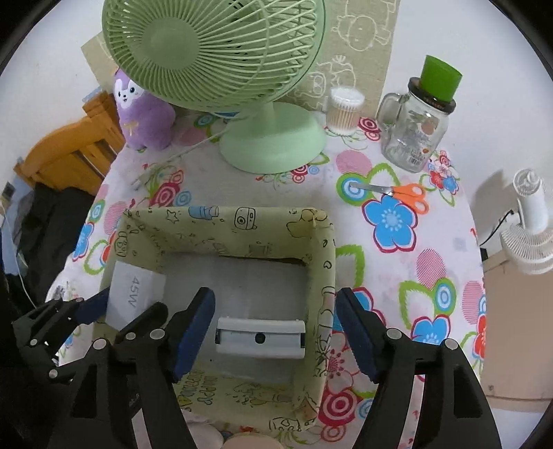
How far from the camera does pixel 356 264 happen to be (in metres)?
0.23

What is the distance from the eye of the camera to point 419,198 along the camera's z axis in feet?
0.86

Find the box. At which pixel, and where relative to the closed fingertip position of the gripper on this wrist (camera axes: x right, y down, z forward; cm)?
(330, 273), offset (3.6, -1.2, 0.7)

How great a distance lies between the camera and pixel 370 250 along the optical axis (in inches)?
9.44

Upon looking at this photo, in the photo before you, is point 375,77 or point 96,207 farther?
point 96,207

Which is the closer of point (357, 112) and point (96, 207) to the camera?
point (357, 112)

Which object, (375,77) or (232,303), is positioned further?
(375,77)

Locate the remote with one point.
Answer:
[260,338]

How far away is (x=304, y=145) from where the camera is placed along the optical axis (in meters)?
0.30

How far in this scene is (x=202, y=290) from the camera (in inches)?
4.38

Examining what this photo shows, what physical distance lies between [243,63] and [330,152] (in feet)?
0.72

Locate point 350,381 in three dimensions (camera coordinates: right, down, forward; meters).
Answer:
(0.082, 0.157, 0.181)

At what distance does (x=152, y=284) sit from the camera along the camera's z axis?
0.459 feet

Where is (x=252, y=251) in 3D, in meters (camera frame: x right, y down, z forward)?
(-0.022, 0.015, 0.209)

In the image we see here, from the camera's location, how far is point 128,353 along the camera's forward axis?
0.203ft

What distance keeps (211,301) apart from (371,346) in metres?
0.09

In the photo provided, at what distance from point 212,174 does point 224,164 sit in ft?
0.09

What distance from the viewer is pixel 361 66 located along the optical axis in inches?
10.06

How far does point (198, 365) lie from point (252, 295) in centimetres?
10.3

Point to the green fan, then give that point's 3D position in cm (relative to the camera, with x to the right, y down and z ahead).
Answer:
[273, 138], at (-0.2, -14.7, 29.6)
